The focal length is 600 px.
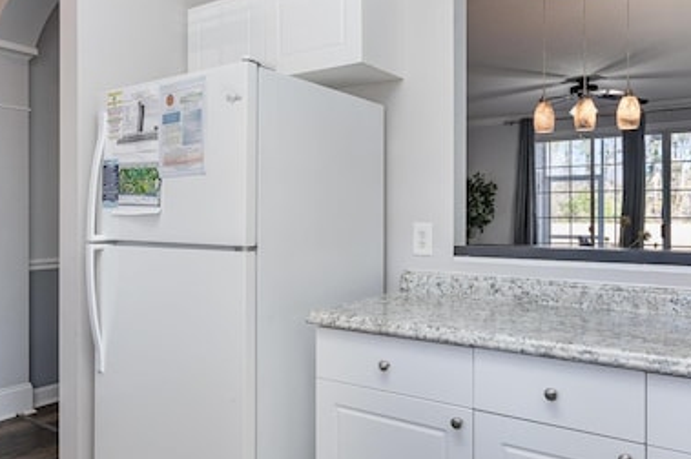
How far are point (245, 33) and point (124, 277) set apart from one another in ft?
3.52

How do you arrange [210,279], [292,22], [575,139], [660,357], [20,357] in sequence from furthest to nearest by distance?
1. [575,139]
2. [20,357]
3. [292,22]
4. [210,279]
5. [660,357]

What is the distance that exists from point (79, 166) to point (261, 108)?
0.86m

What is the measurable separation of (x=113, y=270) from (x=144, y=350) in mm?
307

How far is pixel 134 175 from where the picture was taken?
78.8 inches

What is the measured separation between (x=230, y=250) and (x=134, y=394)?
0.68 m

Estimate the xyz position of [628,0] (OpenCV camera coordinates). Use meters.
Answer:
(1.99, -1.62, 4.31)

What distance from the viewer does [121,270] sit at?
204 cm

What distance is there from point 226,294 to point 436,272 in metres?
0.85

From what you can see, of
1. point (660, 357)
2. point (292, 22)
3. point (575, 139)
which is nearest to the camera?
point (660, 357)

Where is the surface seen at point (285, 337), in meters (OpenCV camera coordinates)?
(-0.19, 0.34, 1.87)

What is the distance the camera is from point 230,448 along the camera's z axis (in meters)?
1.75

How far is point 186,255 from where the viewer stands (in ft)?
6.07

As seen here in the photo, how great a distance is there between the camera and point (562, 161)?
8845 mm

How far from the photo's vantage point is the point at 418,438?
1.62 meters

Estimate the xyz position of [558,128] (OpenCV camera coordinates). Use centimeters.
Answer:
(308, -147, 881)

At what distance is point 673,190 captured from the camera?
311 inches

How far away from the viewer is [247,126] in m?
1.72

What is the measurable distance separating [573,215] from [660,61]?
9.93ft

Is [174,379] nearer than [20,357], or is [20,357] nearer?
[174,379]

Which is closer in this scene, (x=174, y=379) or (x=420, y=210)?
(x=174, y=379)

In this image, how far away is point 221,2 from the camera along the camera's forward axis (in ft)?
8.01

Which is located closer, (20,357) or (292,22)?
(292,22)
